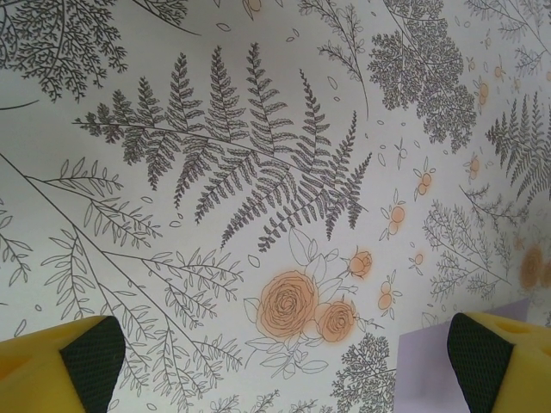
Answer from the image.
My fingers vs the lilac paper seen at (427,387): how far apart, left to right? Right: 11.9 cm
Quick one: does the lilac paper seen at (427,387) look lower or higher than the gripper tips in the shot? Lower
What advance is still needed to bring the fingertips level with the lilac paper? 11.0 cm
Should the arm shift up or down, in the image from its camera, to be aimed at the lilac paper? Down
